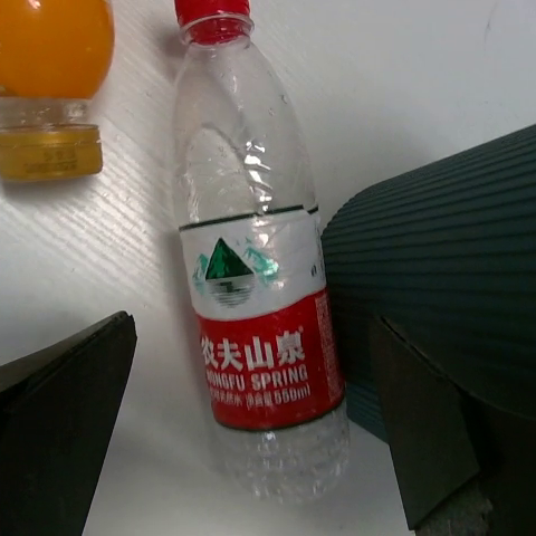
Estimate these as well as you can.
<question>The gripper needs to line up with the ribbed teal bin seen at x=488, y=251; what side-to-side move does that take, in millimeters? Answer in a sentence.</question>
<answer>Lining my fingers up with the ribbed teal bin seen at x=488, y=251 takes a sideways move of 78 millimeters to the right.</answer>
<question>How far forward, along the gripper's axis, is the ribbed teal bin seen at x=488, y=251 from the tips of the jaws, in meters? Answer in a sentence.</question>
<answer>Along where the gripper points, the separation between its tips and the ribbed teal bin seen at x=488, y=251 is 0.015 meters.</answer>
